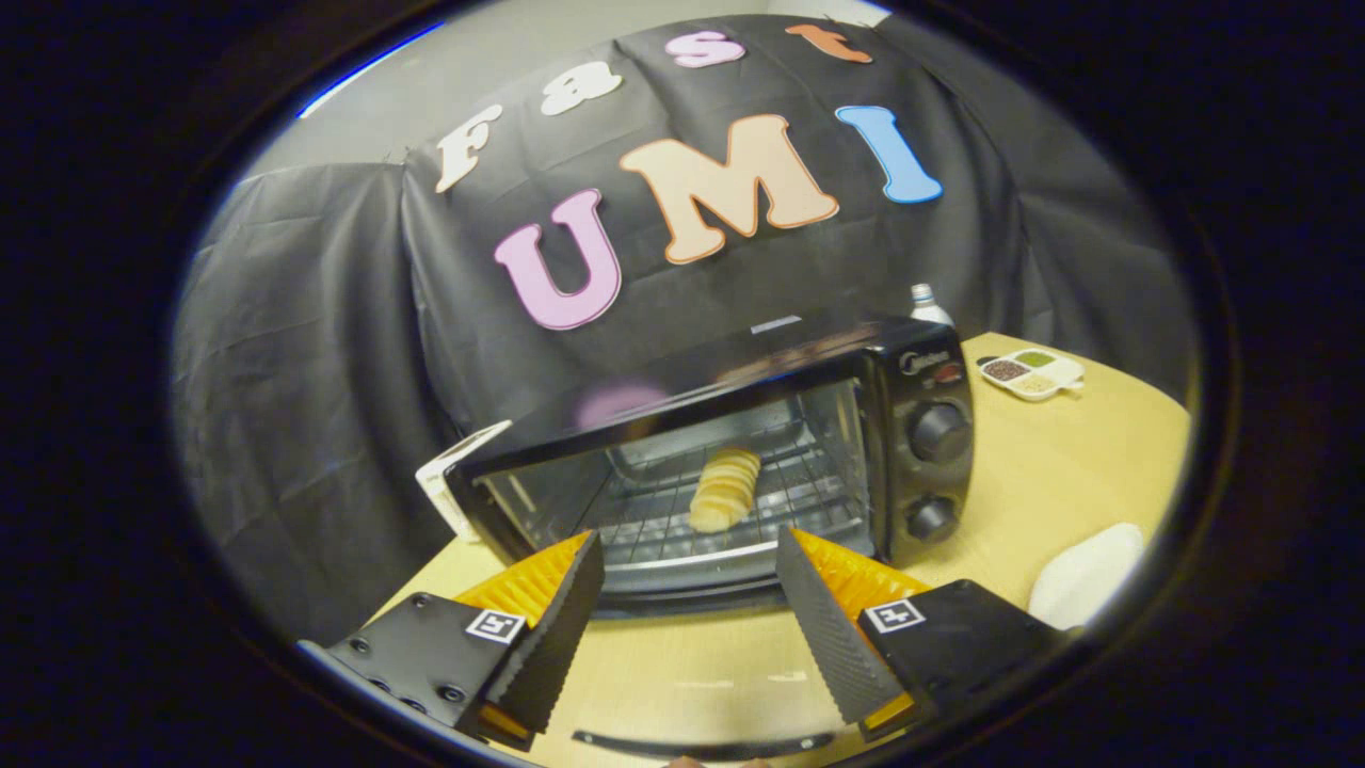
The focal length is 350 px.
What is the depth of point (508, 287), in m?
0.684
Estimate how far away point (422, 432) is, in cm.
69.6
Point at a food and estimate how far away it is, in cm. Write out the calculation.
Position in the image: (725, 490)
Opposite edges: (699, 482), (753, 500)
Apparent span = √((753 − 699)² + (500 − 482)²) = 57 px
Real span ≈ 4.4 cm
Distance from the camera = focal length × real span / apparent span = 350 × 4.4 / 57 = 27.0 cm
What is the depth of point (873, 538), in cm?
20.0
